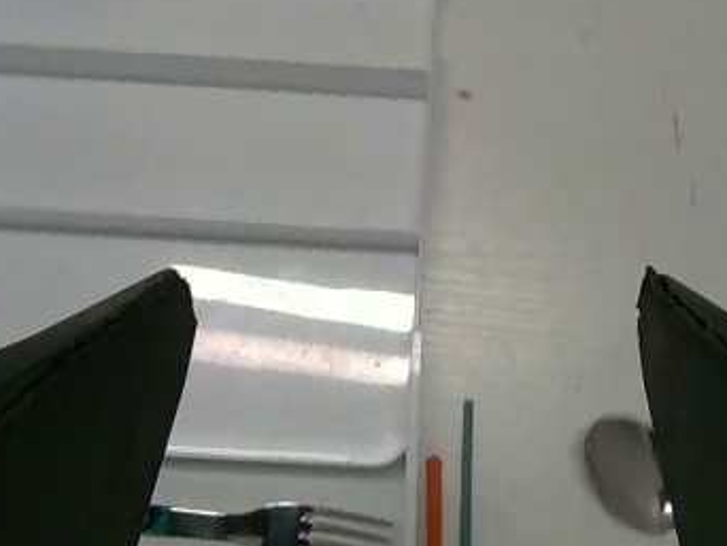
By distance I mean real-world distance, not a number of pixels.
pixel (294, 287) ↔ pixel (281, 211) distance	0.038 m
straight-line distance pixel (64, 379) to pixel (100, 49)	0.354 m
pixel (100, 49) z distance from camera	0.423 m
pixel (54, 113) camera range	0.429 m
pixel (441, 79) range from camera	0.423 m
